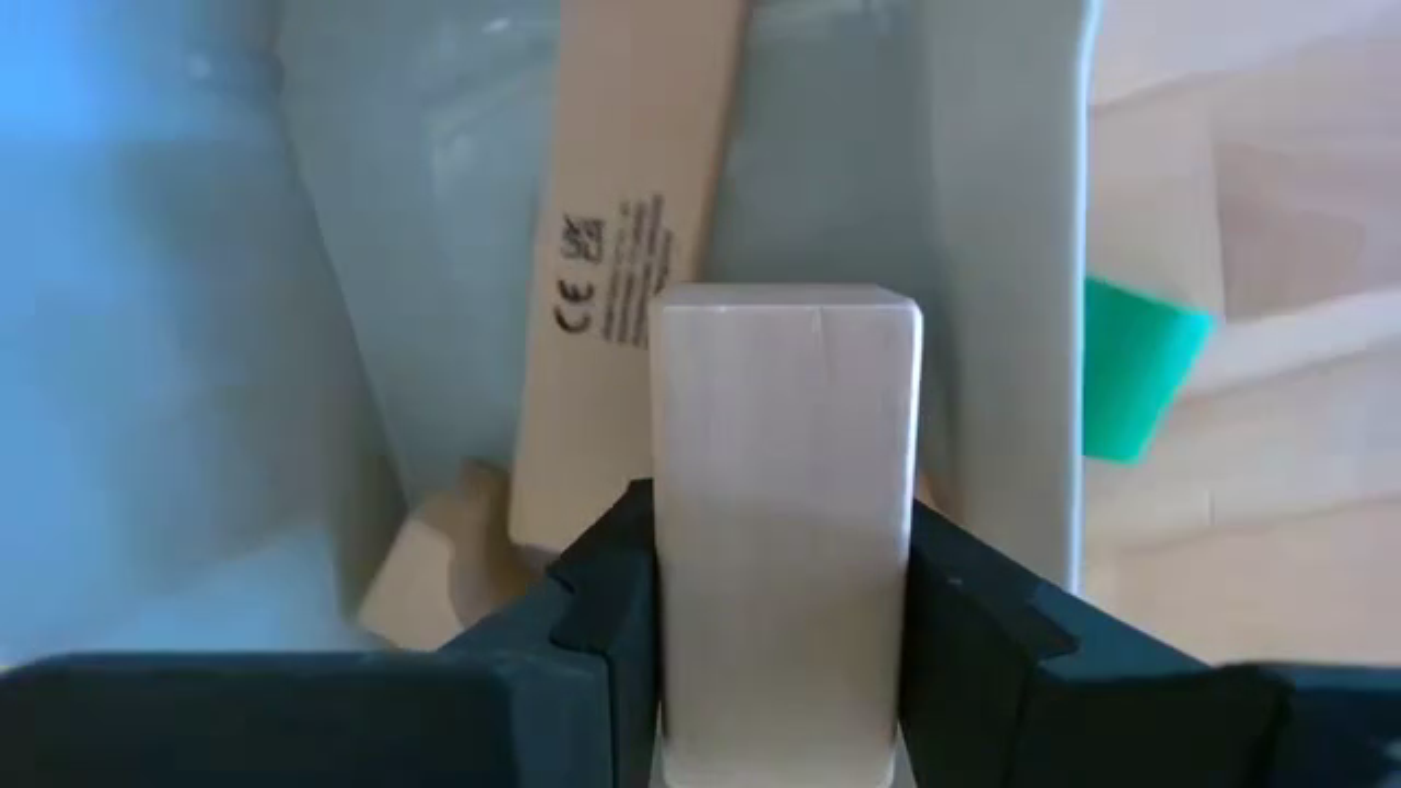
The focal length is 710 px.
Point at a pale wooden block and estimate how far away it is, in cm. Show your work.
Position in the image: (784, 362)
Edge pixels: (657, 536), (907, 536)
Size in pixels = 907 − 657 = 250 px
Real size ≈ 2.7 cm
Depth = focal length × real size / size in pixels = 710 × 2.7 / 250 = 7.7 cm
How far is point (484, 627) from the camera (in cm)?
6.5
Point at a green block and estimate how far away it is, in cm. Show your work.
Position in the image: (1145, 335)
Edge pixels: (1101, 456), (1151, 297)
Size in pixels = √((1151 − 1101)² + (456 − 297)²) = 167 px
Real size ≈ 3.0 cm
Depth = focal length × real size / size in pixels = 710 × 3.0 / 167 = 12.8 cm
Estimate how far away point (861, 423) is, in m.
0.07
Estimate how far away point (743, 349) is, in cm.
7.3
